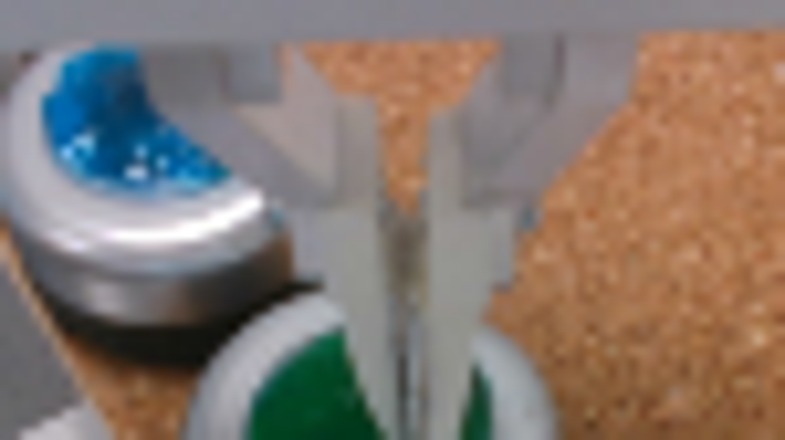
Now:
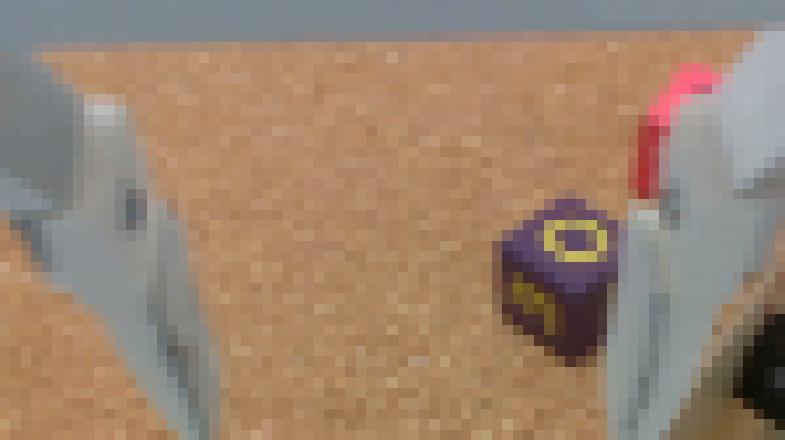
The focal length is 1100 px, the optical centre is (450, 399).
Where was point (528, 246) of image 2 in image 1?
out of view
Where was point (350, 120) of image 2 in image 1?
out of view
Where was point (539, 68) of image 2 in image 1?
out of view
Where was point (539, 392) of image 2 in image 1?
out of view
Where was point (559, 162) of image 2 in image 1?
out of view
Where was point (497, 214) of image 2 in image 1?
out of view
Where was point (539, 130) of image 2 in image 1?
out of view
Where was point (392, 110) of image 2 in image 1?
out of view
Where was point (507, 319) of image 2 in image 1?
out of view
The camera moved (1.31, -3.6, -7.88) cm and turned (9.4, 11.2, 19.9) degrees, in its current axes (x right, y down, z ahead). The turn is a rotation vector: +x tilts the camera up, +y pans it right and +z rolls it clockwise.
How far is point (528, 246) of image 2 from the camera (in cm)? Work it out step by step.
Same point in image 1: out of view, so can't triangulate
Depth ≈ 35.4 cm
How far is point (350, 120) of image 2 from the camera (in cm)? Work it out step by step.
Same point in image 1: out of view, so can't triangulate
Depth ≈ 45.4 cm
